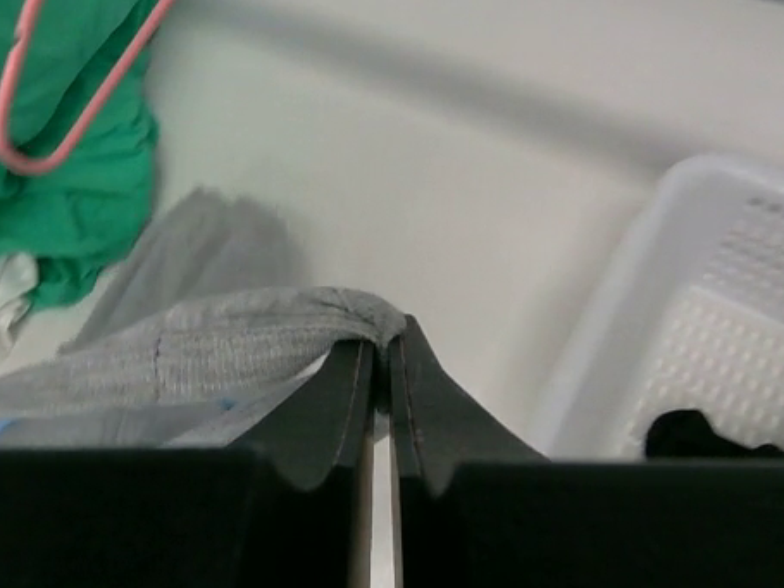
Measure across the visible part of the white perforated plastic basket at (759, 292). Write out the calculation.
True size ≈ 17.3 cm
Edge pixels: (733, 159), (733, 437)
Apparent size = 437 - 159 = 278 px
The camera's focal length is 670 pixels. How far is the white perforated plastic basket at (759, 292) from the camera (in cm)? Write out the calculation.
Depth = focal length · true size / apparent size = 670 · 17.3 / 278 = 41.7 cm
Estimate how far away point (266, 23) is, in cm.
63.0
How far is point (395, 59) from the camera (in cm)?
59.0
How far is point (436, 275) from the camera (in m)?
0.495
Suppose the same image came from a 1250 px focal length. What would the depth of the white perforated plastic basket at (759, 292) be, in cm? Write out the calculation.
Depth = focal length · true size / apparent size = 1250 · 17.3 / 278 = 77.8 cm
